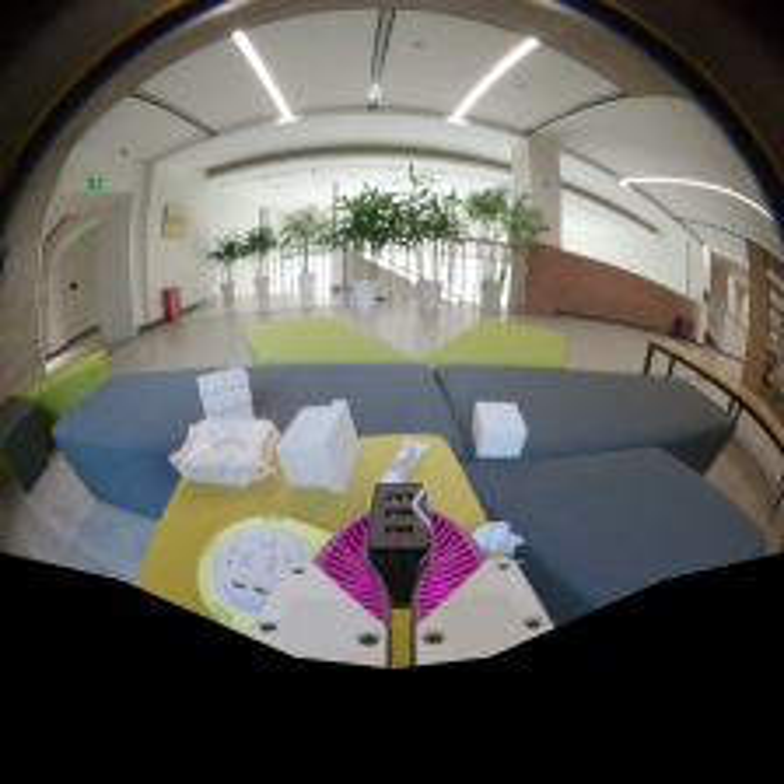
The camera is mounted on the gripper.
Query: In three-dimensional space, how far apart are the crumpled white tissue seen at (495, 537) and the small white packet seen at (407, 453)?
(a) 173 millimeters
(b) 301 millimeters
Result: a
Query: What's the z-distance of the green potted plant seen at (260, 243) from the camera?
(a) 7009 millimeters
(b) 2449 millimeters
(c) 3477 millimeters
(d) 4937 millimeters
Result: d
